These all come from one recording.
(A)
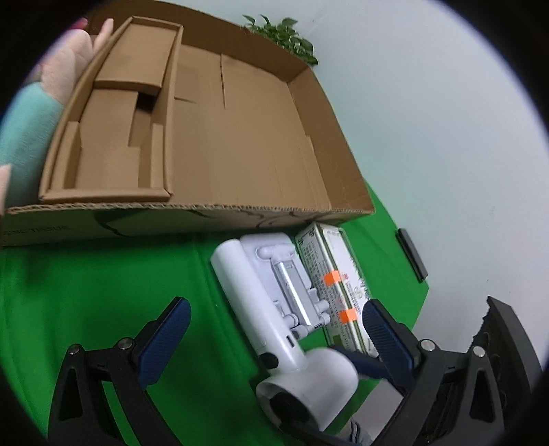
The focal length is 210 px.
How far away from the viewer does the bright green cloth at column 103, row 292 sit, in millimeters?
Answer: Depth: 109mm.
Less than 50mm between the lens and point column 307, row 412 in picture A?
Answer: No.
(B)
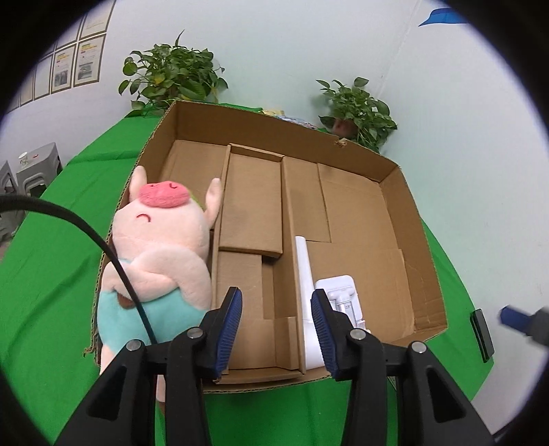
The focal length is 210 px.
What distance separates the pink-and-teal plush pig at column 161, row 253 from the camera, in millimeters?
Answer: 126mm from the camera.
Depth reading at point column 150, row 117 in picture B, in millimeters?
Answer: Roughly 595mm from the viewpoint.
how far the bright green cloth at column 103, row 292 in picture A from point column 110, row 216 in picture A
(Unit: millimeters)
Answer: Straight line: 63mm.
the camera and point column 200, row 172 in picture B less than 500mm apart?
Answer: Yes.
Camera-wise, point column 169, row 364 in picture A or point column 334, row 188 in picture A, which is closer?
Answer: Point column 169, row 364 in picture A, by the look of it.
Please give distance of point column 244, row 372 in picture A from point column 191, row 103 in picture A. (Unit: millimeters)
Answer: That's roughly 290mm.
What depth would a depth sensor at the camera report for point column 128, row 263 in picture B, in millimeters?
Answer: 117mm or so.
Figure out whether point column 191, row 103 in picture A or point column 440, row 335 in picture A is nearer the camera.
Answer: point column 191, row 103 in picture A
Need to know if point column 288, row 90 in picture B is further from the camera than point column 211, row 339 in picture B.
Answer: Yes.
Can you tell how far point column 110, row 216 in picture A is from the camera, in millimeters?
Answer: Point column 110, row 216 in picture A sits about 90mm away.
